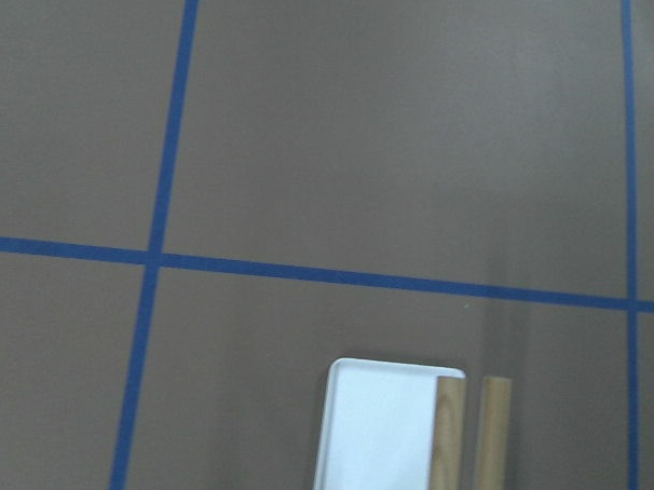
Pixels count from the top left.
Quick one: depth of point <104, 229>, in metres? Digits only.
0.355
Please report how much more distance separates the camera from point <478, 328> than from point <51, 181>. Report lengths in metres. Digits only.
0.073
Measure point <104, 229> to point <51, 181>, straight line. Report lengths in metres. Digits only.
0.048
